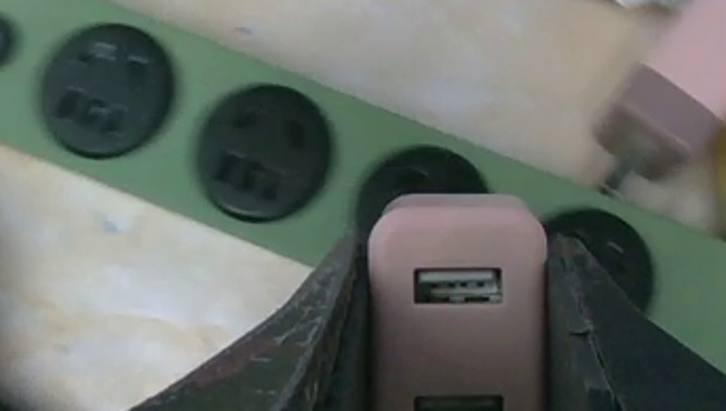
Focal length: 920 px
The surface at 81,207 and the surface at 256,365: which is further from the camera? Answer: surface at 81,207
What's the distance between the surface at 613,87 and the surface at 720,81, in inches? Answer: 1.9
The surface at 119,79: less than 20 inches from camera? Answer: yes
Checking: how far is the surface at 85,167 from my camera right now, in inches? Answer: 9.9
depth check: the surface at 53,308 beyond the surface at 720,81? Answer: yes
